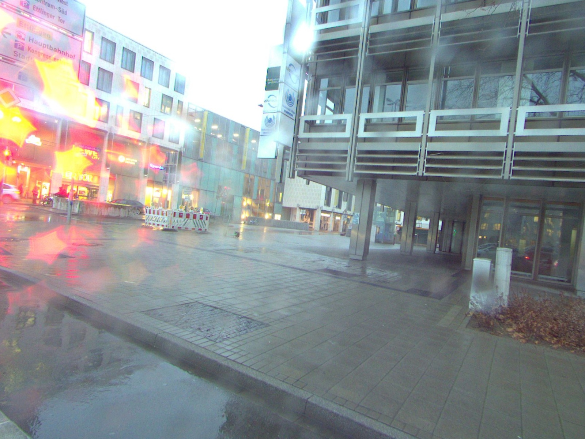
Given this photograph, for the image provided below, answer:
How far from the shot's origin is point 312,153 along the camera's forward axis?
49.0 ft

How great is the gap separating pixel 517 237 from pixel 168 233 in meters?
16.7

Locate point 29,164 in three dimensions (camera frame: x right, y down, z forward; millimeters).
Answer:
(-31319, -6298, 45639)

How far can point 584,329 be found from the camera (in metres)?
5.23

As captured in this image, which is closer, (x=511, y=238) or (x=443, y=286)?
(x=443, y=286)

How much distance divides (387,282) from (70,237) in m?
10.0

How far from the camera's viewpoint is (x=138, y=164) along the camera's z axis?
176ft

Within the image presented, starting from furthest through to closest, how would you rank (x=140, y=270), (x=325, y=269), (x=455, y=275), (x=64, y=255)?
(x=455, y=275), (x=325, y=269), (x=64, y=255), (x=140, y=270)

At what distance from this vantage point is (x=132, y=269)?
7814 millimetres

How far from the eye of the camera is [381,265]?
43.9 feet

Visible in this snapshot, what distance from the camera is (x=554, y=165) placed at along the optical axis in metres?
10.4

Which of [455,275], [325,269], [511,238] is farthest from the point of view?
[511,238]

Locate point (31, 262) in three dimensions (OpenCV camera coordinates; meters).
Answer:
(-5.37, 0.85, 7.85)

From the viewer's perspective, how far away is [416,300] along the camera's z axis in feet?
24.2

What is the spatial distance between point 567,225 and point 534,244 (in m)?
4.97

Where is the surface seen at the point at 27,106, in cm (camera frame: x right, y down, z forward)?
(-2740, -1126, 3991)

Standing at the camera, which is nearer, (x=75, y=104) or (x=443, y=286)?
(x=443, y=286)

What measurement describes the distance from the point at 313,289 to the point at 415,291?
112 inches

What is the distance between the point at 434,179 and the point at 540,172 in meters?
3.15

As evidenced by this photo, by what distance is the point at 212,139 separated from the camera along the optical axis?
209 feet

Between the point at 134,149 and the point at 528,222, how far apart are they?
168 feet

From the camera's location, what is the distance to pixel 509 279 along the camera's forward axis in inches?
272

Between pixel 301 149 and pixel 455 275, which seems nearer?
pixel 455 275
